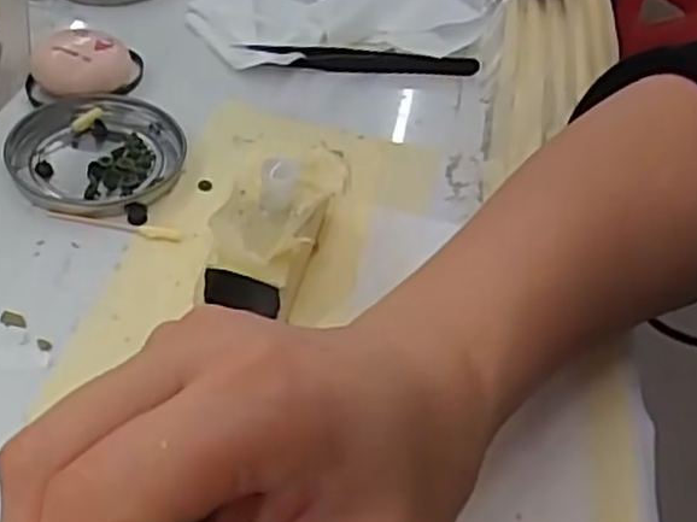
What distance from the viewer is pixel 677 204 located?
302mm

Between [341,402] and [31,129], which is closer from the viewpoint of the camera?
[341,402]

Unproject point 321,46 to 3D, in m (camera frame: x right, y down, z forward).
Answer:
(-0.016, -0.118, 0.452)

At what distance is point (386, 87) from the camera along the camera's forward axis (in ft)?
1.46

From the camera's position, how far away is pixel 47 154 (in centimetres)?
36.3

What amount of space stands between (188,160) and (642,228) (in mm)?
189

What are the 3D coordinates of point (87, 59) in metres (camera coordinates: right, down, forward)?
(-0.126, -0.098, 0.382)

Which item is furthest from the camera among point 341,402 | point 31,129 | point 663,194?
point 31,129

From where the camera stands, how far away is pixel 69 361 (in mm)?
285

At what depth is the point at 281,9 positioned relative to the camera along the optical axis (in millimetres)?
481

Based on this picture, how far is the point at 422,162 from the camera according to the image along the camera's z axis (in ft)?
1.30

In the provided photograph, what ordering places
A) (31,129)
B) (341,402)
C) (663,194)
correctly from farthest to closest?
(31,129)
(663,194)
(341,402)

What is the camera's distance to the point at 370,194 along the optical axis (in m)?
0.37

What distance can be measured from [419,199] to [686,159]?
110mm

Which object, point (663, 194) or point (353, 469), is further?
point (663, 194)

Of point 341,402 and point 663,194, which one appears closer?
point 341,402

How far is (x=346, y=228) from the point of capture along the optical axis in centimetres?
35.7

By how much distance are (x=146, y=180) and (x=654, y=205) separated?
0.652ft

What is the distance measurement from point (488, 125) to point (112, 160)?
0.19 metres

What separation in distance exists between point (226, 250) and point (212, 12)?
22.4 cm

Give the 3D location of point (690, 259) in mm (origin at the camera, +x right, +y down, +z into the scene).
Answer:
(116, -2, 313)

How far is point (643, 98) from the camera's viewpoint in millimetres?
337

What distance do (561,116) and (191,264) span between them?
8.52 inches
